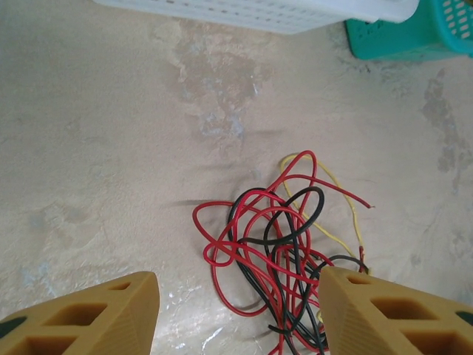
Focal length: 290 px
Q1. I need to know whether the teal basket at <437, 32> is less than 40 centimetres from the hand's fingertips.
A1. yes

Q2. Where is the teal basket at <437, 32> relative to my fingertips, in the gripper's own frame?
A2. 17.0 centimetres right, then 7.4 centimetres up, then 20.0 centimetres forward

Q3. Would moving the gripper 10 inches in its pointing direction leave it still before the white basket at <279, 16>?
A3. no

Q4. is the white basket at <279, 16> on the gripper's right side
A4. yes

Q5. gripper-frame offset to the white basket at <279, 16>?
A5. 3.4 centimetres right, then 8.5 centimetres up, then 18.5 centimetres forward

